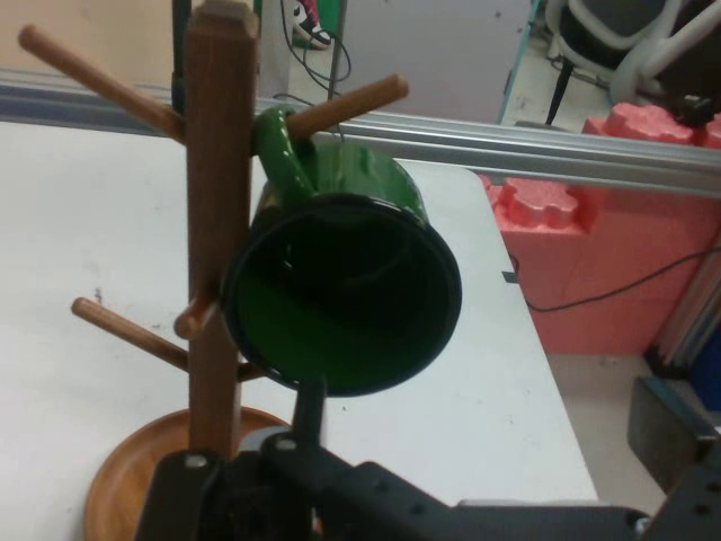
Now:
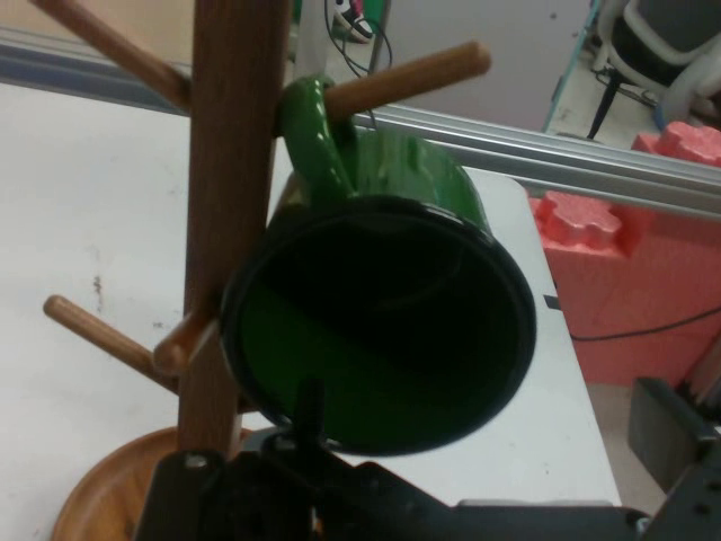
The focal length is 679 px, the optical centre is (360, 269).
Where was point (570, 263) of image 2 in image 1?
[533, 242]
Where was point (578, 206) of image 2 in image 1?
[537, 190]
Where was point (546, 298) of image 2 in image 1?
[504, 274]
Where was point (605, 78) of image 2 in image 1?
[559, 65]
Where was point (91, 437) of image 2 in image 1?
[109, 426]
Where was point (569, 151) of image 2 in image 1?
[521, 139]
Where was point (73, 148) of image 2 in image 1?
[62, 174]
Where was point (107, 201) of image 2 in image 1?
[99, 219]
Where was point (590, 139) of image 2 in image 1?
[547, 124]
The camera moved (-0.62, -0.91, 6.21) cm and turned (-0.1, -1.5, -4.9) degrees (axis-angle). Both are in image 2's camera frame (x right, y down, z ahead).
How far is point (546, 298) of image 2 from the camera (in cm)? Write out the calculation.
In image 1: (504, 274)
Lens distortion: small
Corrected for the turn = (504, 274) rotated by (0.1, 1.5, 4.9) degrees = (522, 286)
Shift in x = 522 - 546 = -24 px
Pixels from centre = 522 - 360 = 162 px
Depth = (focal length * move right - pixels from centre * move ahead) / shift = (679 * (-0.62) - 162 * 6.21) / (-24) = (-420.98 - 1006.02) / (-24) = -1427 / (-24) = 59.5 cm
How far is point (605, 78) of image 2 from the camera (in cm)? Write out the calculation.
In image 1: (559, 65)
Lens distortion: small
Corrected for the turn = (559, 65) rotated by (0.1, 1.5, 4.9) degrees = (596, 81)
Shift in x = 596 - 605 = -9 px, too small to triangulate
Depth ≈ 276.6 cm
